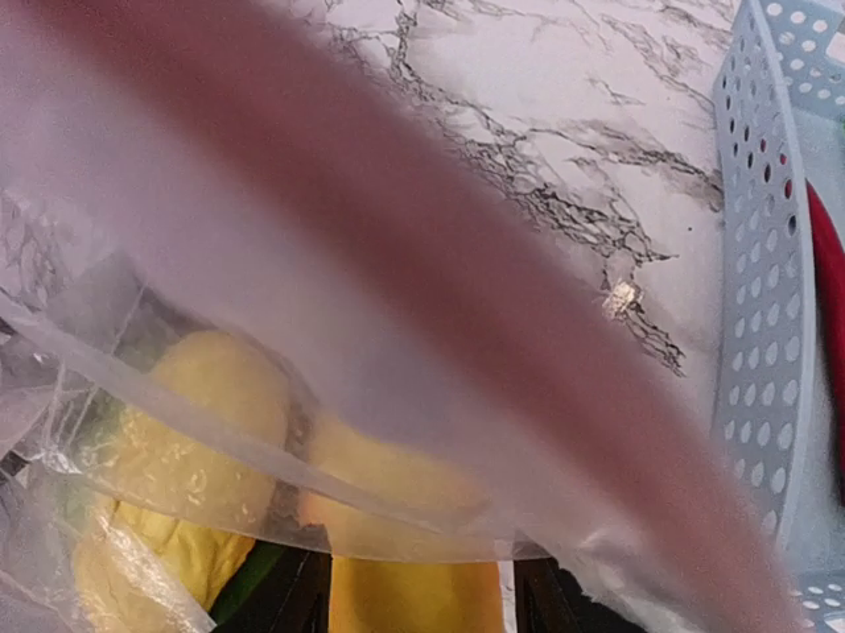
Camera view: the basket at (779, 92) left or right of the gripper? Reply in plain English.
That's right.
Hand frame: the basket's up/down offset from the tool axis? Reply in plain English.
Move 10.9 cm up.
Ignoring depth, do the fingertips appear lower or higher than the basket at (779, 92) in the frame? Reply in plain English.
In the frame, the fingertips appear lower than the basket at (779, 92).
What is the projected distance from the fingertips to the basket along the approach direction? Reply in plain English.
8.2 cm.
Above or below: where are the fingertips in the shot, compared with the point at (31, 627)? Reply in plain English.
In the shot, the fingertips are above the point at (31, 627).
